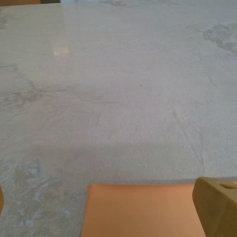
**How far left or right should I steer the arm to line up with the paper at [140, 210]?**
3.7 cm right

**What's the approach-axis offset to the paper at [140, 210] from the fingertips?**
3.7 cm

